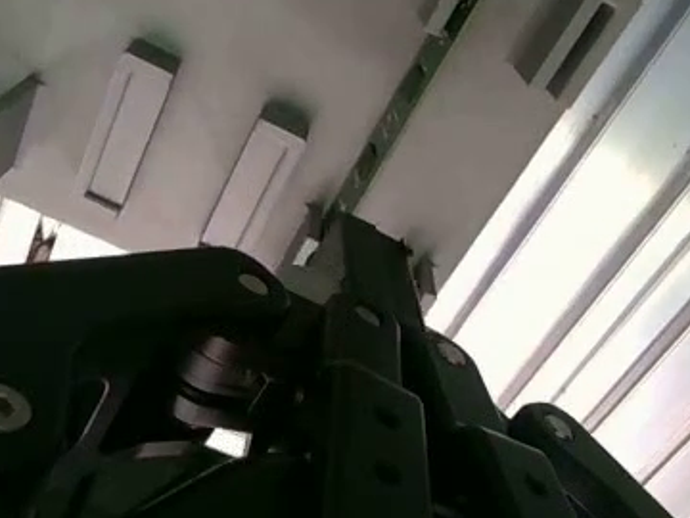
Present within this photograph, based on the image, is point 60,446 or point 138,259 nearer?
point 60,446

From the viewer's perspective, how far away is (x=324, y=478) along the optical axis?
3.15 inches

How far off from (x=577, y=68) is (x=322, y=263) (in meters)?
0.116

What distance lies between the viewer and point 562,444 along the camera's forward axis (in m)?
0.119

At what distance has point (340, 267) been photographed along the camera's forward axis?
0.484 ft

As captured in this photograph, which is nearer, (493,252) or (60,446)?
(60,446)

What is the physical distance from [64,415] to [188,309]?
0.098ft

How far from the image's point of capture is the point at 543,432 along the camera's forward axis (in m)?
0.121

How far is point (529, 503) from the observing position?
9.0 centimetres

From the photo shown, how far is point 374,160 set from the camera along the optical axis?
0.260m

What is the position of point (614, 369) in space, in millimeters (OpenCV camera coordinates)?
(111, 46, 317)

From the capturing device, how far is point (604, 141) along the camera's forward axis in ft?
0.890

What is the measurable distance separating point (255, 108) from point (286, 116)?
1.1cm

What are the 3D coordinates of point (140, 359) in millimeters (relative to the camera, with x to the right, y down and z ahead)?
(-28, 14, 101)

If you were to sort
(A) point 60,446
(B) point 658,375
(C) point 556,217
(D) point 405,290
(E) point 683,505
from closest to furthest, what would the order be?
(A) point 60,446 → (D) point 405,290 → (C) point 556,217 → (B) point 658,375 → (E) point 683,505

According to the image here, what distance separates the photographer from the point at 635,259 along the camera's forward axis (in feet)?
0.961

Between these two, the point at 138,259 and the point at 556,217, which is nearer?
the point at 138,259

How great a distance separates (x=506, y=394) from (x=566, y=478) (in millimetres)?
213

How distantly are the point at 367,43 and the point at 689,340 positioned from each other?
177mm

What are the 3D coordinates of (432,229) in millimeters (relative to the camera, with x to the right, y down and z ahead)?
(31, -10, 280)

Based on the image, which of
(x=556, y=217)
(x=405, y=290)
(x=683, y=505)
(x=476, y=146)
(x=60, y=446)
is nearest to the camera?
(x=60, y=446)

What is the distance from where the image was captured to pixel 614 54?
0.257 m

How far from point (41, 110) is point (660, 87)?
210mm
